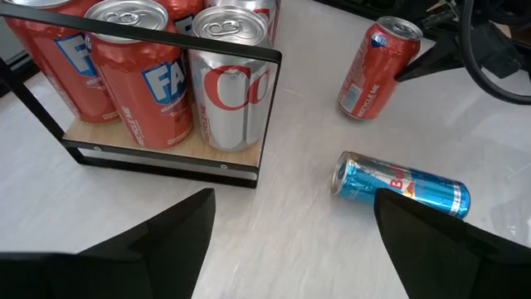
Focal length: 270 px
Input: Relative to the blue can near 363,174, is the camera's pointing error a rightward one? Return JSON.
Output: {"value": "no"}
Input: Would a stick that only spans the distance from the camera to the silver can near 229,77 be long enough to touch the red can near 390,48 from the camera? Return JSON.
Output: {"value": "no"}
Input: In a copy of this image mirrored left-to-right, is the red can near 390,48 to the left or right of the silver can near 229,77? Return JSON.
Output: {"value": "left"}
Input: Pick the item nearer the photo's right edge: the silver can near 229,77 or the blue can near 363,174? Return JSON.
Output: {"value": "the blue can"}
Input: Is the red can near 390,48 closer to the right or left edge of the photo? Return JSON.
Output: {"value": "right"}
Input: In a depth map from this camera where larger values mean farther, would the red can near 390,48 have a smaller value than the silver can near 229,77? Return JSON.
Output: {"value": "no"}
